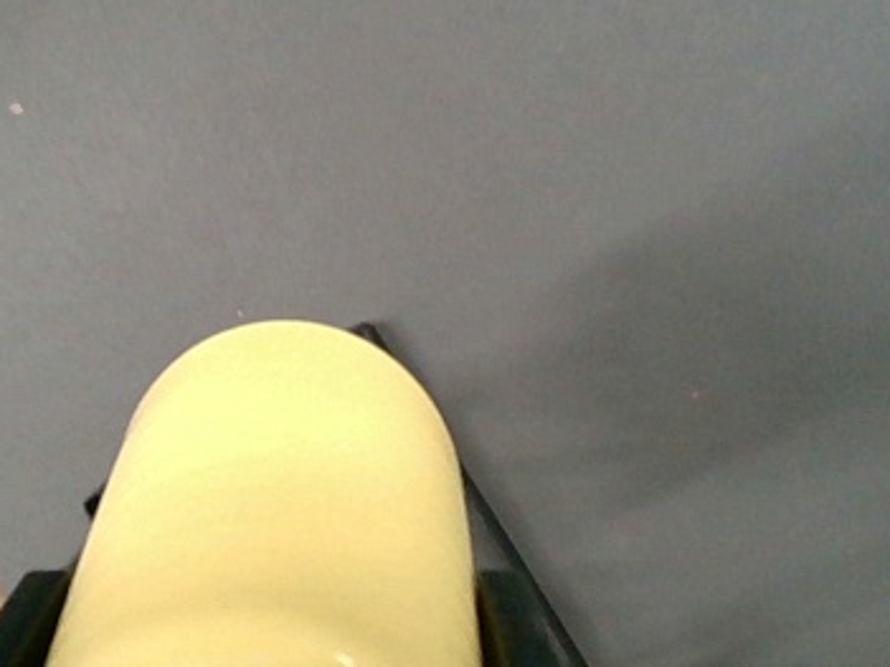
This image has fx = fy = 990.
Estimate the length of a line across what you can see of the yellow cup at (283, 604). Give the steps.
Real size ≈ 5.7 cm
Edge pixels: (67, 604), (472, 604)
Size in the image = 472 - 67 = 405 px
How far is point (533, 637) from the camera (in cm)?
13.3
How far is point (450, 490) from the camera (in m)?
0.166
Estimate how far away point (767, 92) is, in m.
0.320
